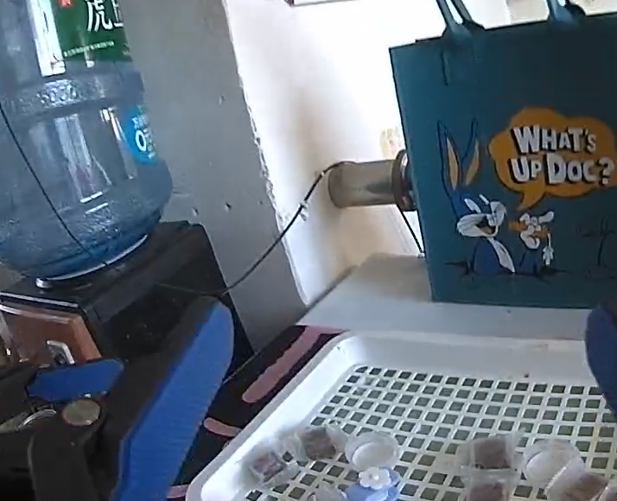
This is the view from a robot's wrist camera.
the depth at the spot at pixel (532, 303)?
about 53.5 cm

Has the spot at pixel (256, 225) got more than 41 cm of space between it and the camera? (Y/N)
Y

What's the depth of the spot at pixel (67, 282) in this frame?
about 58.1 cm

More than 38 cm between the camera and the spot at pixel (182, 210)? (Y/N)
Y

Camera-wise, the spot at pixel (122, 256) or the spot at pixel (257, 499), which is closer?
the spot at pixel (257, 499)

